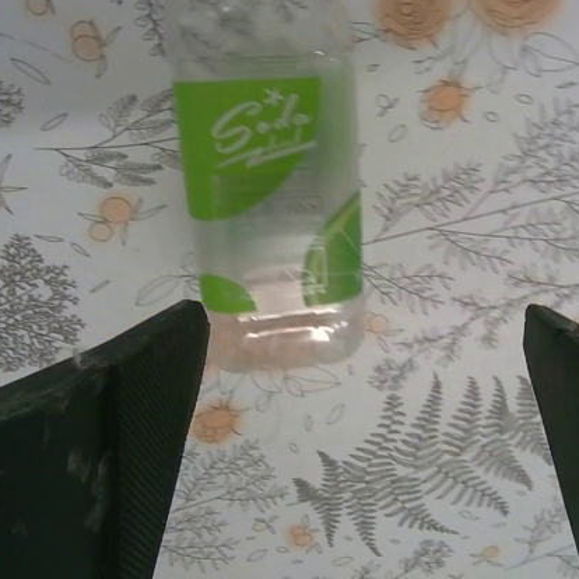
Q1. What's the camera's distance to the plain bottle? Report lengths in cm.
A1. 16.4

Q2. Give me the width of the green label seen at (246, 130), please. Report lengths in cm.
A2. 3.8

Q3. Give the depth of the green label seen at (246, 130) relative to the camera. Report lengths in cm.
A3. 15.6

